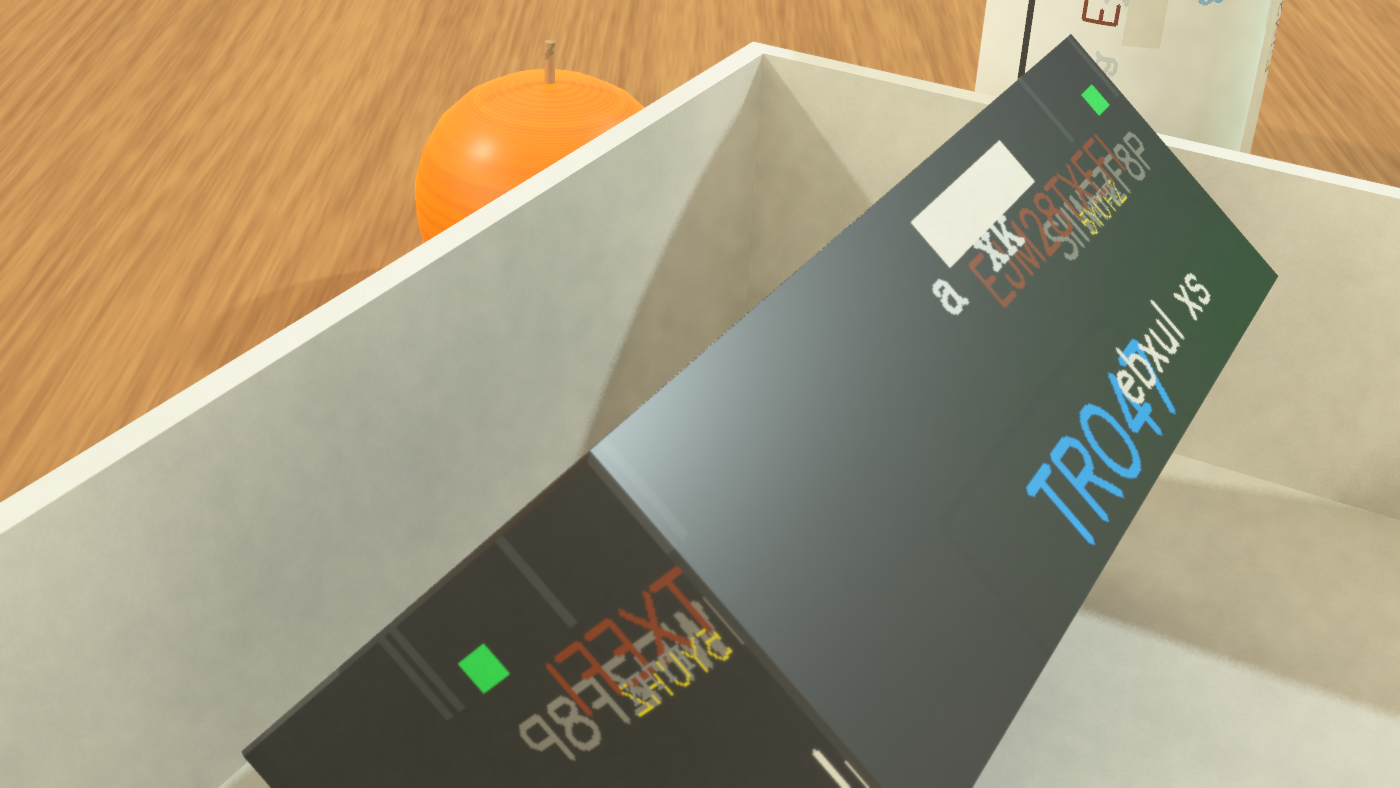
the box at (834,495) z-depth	0.22 metres
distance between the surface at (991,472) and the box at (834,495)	0.03 metres
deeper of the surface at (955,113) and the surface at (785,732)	The surface at (955,113)
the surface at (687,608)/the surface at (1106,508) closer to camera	The surface at (687,608)
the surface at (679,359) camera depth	0.42 metres
